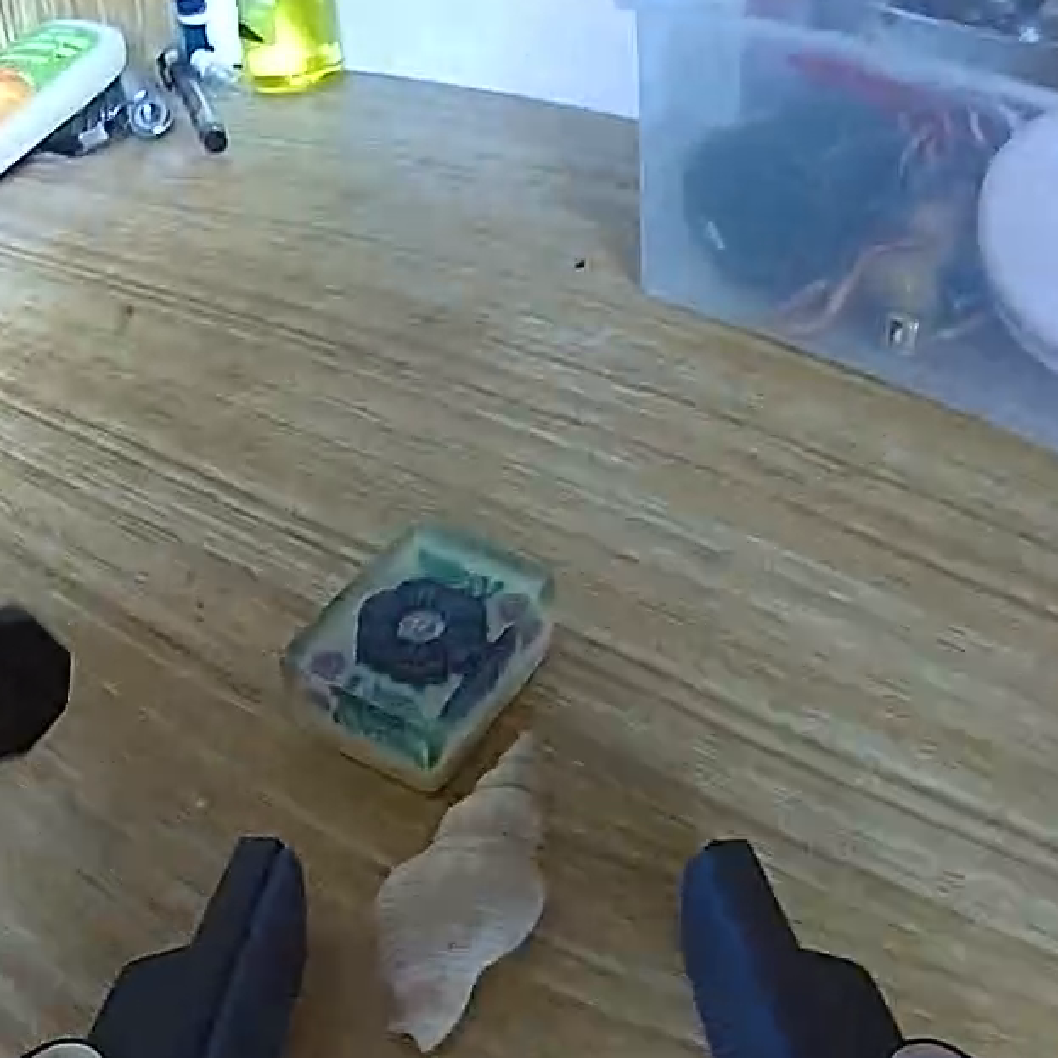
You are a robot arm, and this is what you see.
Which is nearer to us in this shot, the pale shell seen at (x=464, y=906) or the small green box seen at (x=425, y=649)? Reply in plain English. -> In the depth comparison of the pale shell seen at (x=464, y=906) and the small green box seen at (x=425, y=649), the closer one is the pale shell.
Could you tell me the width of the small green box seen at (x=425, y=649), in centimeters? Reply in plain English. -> The real width of the small green box seen at (x=425, y=649) is roughly 2.9 centimeters.
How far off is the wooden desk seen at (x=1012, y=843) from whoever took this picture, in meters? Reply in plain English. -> Along the camera's viewing axis, the wooden desk seen at (x=1012, y=843) is 0.131 meters out.
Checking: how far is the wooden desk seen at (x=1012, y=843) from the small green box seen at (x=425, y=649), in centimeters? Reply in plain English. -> The vector from the wooden desk seen at (x=1012, y=843) to the small green box seen at (x=425, y=649) has a length of 8.7 centimeters.
